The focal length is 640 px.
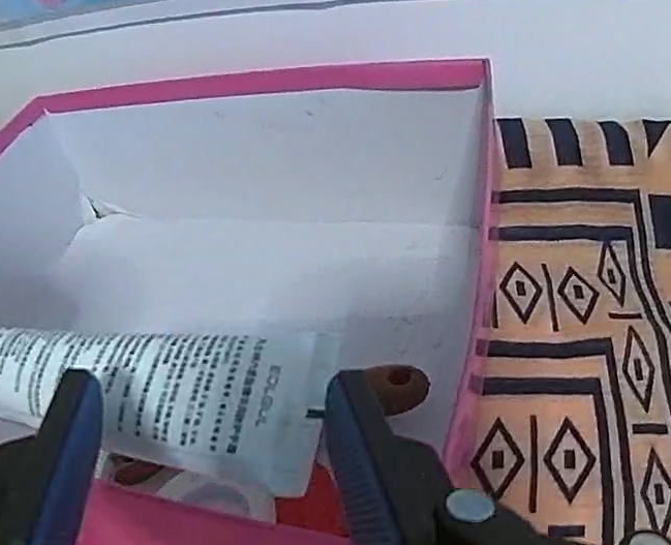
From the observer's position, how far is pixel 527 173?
1.122ft

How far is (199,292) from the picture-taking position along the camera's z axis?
0.37m

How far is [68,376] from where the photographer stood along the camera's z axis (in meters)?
0.11

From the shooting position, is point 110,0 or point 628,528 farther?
point 110,0

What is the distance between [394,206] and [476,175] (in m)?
0.05

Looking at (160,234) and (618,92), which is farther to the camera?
(160,234)

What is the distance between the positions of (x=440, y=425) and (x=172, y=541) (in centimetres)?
13.9

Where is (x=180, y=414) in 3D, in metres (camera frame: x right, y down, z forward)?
(-0.031, 0.029, 0.124)

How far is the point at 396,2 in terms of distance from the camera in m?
0.34

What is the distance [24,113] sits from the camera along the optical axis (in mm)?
370

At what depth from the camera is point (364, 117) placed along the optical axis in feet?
1.10

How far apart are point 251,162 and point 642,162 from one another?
0.23 metres

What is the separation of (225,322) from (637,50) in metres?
0.28

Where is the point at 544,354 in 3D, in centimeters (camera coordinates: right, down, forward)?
(10.5, 4.1, 30.3)

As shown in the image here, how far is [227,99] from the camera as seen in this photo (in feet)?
1.14

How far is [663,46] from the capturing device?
1.002 feet

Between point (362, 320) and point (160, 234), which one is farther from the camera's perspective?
point (160, 234)

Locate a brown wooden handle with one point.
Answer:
(390, 386)
